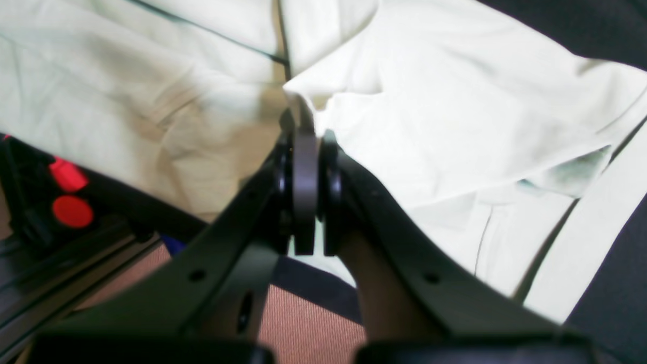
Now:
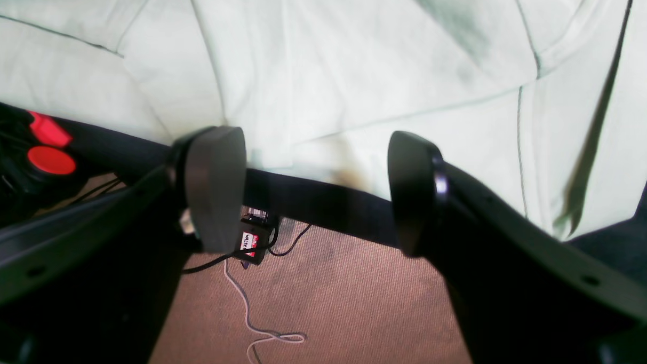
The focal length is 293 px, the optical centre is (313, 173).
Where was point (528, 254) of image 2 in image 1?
on the gripper
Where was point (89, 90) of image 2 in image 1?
[122, 151]
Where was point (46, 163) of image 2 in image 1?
[68, 215]
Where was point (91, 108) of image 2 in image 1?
[119, 166]
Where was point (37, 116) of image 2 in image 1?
[59, 159]
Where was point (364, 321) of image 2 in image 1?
[309, 340]
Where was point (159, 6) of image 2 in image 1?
[209, 99]
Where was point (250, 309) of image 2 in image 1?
hidden
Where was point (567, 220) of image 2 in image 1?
hidden
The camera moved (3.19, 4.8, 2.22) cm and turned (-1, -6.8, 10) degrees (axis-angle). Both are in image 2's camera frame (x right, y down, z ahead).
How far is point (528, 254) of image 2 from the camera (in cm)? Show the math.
In image 1: it moves with the camera, so can't triangulate
Depth by eye ≈ 5.5 cm
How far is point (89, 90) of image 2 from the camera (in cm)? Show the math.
In image 1: (122, 151)
Lens distortion: small
With the camera's turn undone = (122, 151) rotated by (1, 6.8, -10) degrees = (167, 176)
Disparity in y = 176 − 90 = 86 px
Pixels from centre = 176 − 173 = 3 px
Depth = (focal length × move down − pixels from centre × move ahead) / disparity = (293 × 4.8 − 3 × 2.22) / 86 = (1406.4 − 6.66) / 86 = 1399.74 / 86 = 16.3 cm
